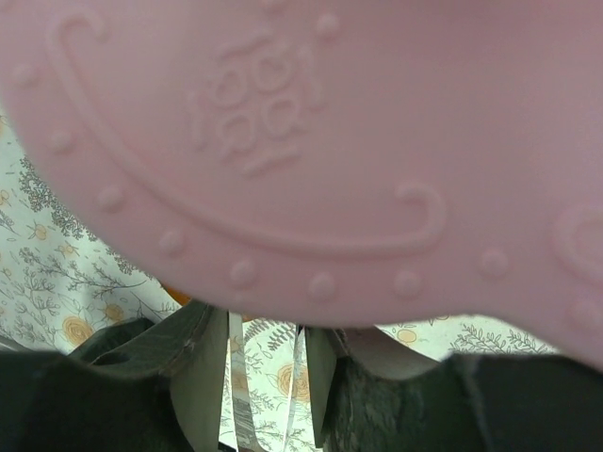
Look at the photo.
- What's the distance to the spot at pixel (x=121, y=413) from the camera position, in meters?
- It's 0.046 m away.
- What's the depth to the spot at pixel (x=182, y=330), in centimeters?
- Roughly 8.7 cm.
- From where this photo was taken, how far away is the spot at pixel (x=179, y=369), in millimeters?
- 62 mm.
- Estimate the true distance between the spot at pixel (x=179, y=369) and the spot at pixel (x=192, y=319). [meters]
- Best guess: 0.033 m.
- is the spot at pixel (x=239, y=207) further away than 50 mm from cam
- yes
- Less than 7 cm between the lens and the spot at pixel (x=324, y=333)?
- no
